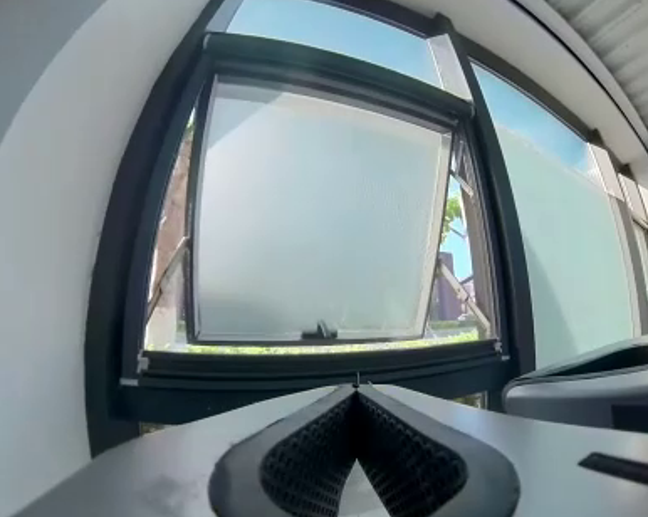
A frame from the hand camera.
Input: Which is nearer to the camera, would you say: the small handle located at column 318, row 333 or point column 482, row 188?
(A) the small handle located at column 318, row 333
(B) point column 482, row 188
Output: (B) point column 482, row 188
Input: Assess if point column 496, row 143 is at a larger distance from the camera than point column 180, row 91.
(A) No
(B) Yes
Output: (B) Yes
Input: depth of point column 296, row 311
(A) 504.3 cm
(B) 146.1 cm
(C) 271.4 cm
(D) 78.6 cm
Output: (D) 78.6 cm
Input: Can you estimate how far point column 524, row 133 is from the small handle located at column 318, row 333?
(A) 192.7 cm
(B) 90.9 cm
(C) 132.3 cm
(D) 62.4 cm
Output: (C) 132.3 cm
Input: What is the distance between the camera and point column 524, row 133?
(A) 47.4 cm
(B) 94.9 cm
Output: (B) 94.9 cm
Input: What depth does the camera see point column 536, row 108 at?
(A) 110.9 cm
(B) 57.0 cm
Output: (A) 110.9 cm
